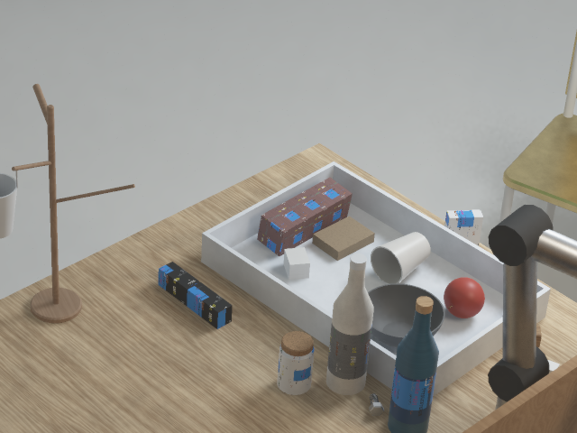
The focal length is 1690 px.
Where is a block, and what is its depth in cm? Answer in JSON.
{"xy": [297, 263], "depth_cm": 348.7}
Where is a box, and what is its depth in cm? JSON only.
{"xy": [343, 238], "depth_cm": 359.0}
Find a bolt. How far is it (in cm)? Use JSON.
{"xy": [375, 406], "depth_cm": 317.7}
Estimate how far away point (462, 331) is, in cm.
340.3
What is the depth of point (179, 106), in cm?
565.7
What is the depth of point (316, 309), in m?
3.32
